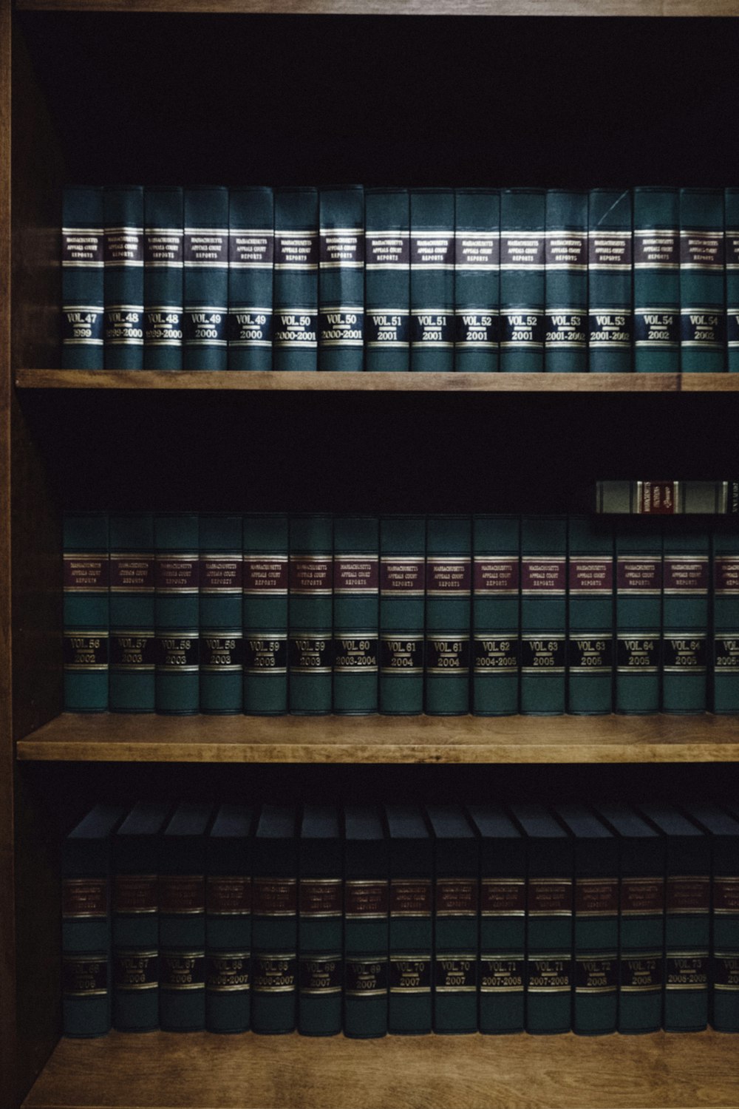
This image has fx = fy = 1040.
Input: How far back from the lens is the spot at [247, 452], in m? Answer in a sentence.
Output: The z-distance from the camera to the spot at [247, 452] is 1.462 m.
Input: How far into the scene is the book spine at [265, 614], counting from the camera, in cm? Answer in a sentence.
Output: The distance from the camera to the book spine at [265, 614] is 125.6 cm.
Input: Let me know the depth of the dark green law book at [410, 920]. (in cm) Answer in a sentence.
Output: The z-distance from the camera to the dark green law book at [410, 920] is 125.1 cm.
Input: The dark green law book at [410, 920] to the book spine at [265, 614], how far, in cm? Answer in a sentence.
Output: Between the dark green law book at [410, 920] and the book spine at [265, 614], the distance is 40.7 cm.
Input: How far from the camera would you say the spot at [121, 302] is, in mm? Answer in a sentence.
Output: The spot at [121, 302] appears at a camera distance of 1220 mm.
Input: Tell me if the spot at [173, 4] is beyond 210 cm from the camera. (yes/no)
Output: No
